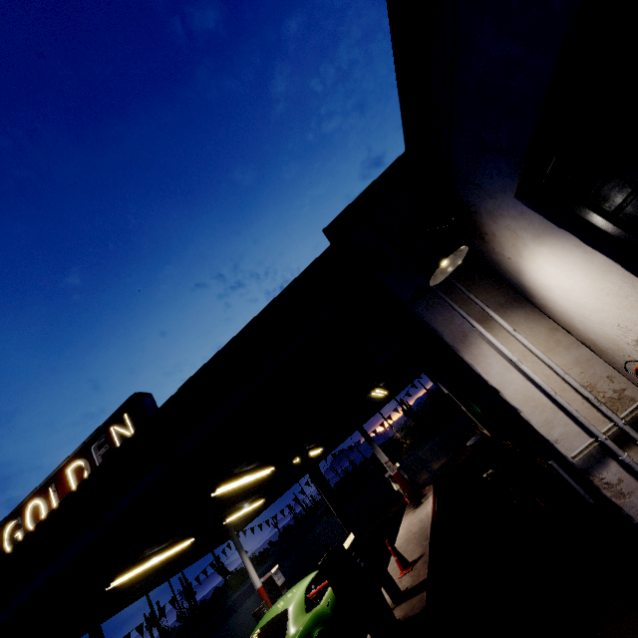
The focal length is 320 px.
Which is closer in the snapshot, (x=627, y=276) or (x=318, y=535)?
(x=627, y=276)

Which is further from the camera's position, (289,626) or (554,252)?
(289,626)

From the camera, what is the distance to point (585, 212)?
2072 millimetres

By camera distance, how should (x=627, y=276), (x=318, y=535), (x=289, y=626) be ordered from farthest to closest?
1. (x=318, y=535)
2. (x=289, y=626)
3. (x=627, y=276)

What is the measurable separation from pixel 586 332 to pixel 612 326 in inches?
15.4

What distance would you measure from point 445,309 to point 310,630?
664 cm

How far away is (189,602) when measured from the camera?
58219mm

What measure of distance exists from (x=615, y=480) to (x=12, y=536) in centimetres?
1182

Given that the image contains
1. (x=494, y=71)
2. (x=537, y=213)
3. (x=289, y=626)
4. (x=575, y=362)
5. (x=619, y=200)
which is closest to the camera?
(x=494, y=71)

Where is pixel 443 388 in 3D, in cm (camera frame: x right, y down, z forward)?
(451, 252, 1160)

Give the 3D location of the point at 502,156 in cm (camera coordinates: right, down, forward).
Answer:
(122, -108, 212)

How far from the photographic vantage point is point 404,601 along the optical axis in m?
6.18

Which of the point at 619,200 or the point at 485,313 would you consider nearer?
the point at 619,200

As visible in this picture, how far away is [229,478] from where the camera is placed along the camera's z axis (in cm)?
791

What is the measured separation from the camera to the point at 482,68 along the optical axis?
5.75 feet

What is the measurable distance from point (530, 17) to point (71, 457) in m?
10.4

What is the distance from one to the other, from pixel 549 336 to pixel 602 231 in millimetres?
1462

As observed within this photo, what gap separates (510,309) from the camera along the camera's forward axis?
340 cm

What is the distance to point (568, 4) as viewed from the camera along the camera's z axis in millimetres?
1246

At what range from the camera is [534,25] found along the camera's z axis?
139 centimetres

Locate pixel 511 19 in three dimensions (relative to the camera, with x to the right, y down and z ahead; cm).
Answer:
(88, -136, 145)

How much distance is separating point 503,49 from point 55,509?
7128mm

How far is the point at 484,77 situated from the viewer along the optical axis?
178 centimetres
